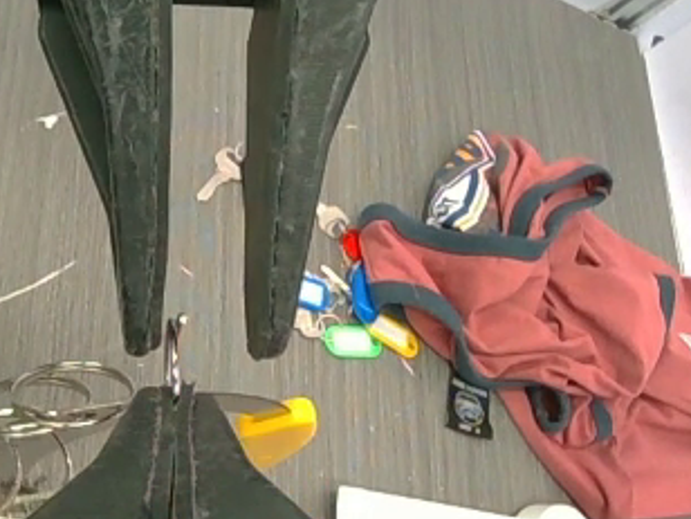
Q1. Which one is deeper in the image, the spot at (467,165) or the spot at (369,515)?
A1. The spot at (467,165).

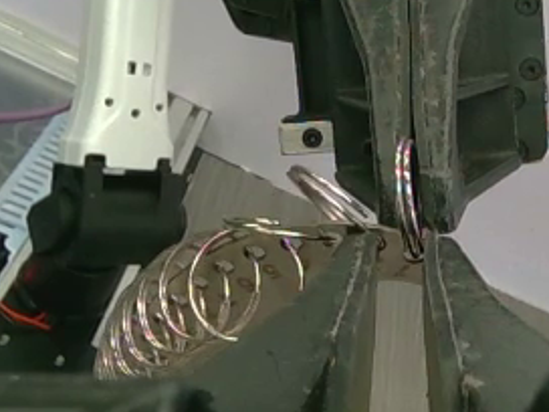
Q2. Which one is deeper in the image, the spot at (325,293) or the spot at (15,326)?
A2. The spot at (15,326).

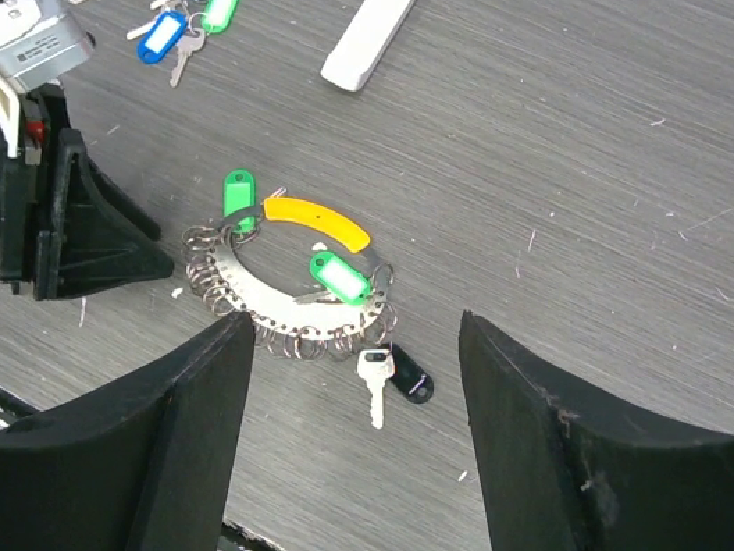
Q3. Which one is deeper in the image, the spot at (342,164) or the spot at (583,420)?
A3. The spot at (342,164).

